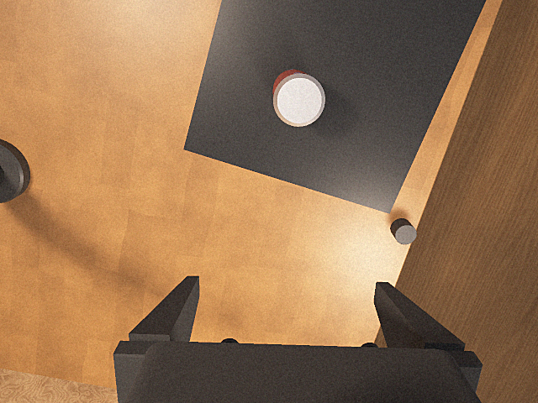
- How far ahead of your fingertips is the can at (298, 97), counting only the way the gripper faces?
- 11.5 in
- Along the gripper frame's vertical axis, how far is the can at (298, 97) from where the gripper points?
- 1.8 in up
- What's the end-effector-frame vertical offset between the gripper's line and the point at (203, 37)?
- 4.3 in up
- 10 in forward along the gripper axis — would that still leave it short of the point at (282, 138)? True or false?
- true
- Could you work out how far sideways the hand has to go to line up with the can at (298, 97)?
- 0.9 in to the right
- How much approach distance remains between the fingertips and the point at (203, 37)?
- 16.8 in
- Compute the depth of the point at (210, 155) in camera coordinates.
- 22.6 in
